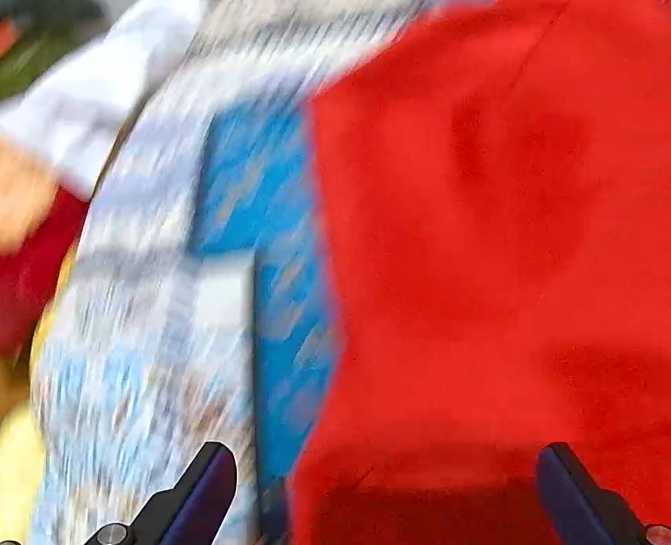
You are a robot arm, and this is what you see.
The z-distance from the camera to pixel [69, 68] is 38.1 cm.
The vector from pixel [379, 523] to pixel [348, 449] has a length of 3.0 cm.
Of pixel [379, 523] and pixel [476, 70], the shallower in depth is pixel [379, 523].
